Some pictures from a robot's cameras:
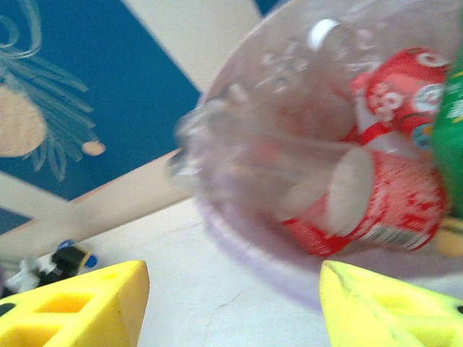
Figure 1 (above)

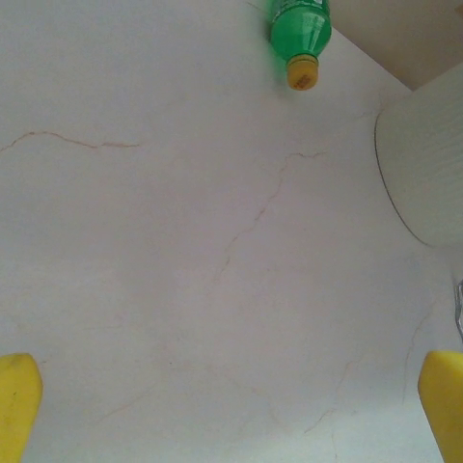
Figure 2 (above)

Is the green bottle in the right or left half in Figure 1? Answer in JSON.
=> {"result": "right"}
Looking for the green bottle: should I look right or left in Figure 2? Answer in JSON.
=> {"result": "right"}
